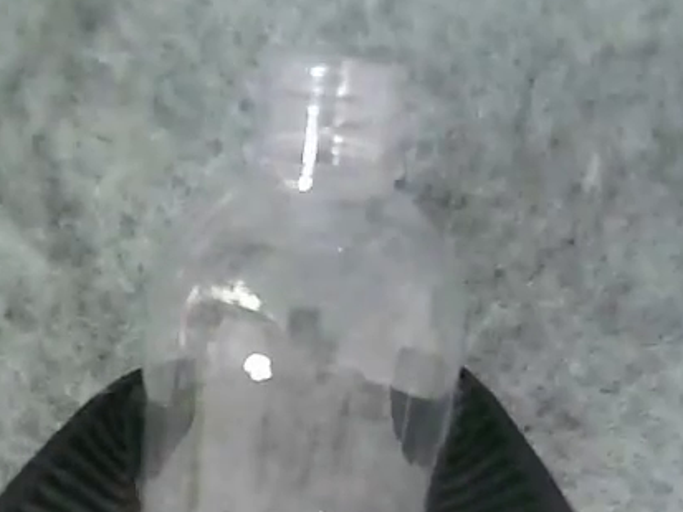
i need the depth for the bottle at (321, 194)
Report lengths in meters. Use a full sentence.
The bottle at (321, 194) sits 0.12 m from the camera.
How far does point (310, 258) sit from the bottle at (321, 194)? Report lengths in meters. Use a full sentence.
The distance separating the bottle at (321, 194) and point (310, 258) is roughly 0.01 m.
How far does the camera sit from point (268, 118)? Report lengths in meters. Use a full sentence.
The depth of point (268, 118) is 0.12 m.
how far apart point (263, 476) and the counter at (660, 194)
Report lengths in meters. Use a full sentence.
Point (263, 476) and the counter at (660, 194) are 0.09 m apart.
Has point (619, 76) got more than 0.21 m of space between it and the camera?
Nope
